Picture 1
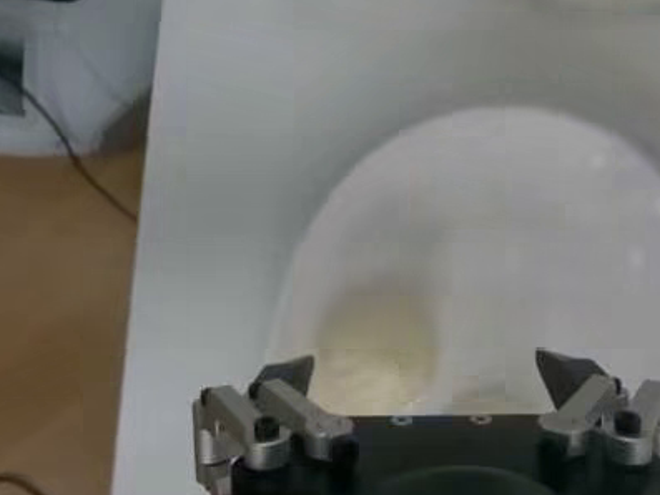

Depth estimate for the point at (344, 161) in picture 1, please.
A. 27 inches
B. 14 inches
B. 14 inches
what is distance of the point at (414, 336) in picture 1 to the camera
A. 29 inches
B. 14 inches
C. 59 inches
B. 14 inches
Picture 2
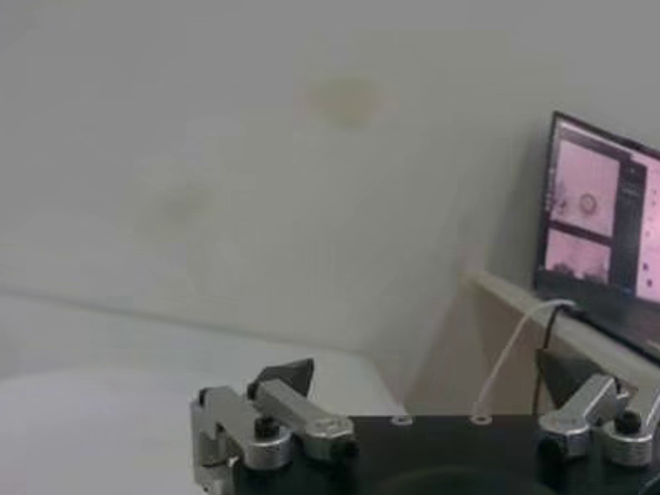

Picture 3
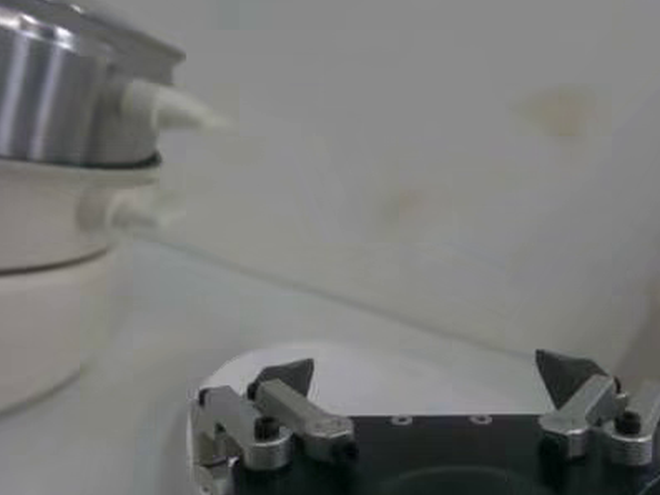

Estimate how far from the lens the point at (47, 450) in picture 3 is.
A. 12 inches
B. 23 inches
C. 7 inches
A. 12 inches
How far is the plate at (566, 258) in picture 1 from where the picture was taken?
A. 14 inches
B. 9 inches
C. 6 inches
A. 14 inches
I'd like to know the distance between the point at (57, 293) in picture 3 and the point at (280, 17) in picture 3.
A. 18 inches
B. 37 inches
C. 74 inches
A. 18 inches
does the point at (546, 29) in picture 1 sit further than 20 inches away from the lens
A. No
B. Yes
A. No
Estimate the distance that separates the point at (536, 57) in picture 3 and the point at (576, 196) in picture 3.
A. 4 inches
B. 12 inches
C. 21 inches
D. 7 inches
D. 7 inches
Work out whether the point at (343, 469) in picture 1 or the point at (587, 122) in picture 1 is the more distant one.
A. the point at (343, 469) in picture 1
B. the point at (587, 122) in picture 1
B. the point at (587, 122) in picture 1
